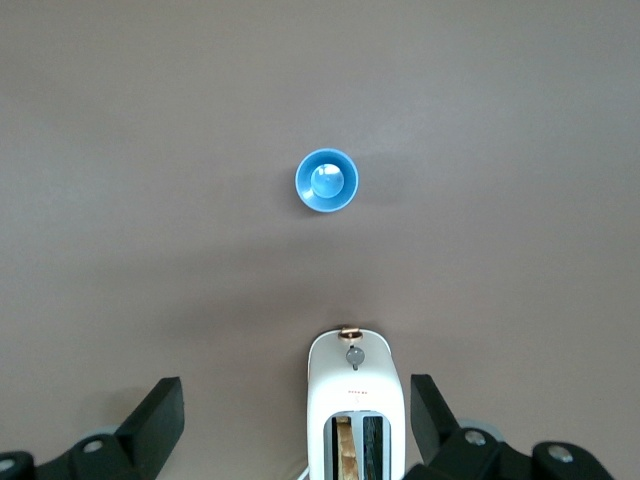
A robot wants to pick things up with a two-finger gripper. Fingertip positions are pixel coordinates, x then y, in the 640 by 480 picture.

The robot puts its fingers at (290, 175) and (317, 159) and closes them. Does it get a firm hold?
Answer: No

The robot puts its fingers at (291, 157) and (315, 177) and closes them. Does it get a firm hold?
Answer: Yes

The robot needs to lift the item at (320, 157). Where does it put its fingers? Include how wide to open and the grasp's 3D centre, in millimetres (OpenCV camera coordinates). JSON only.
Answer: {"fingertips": [[313, 148], [359, 190]], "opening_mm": 90, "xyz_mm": [20, -104, 559]}

